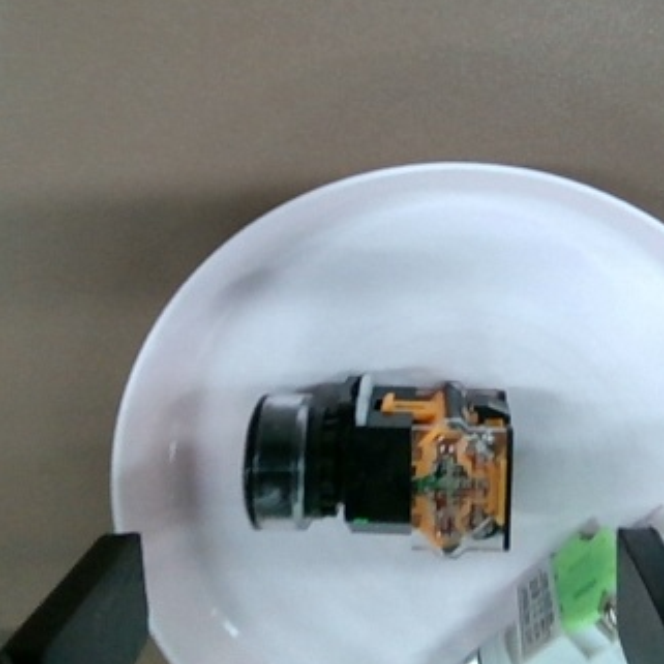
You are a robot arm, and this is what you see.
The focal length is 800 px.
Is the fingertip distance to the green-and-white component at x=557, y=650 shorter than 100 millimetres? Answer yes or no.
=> yes
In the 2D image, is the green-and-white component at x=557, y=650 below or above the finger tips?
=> below
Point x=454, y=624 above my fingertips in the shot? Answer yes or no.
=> no
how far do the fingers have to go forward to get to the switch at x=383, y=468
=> 0.031 metres
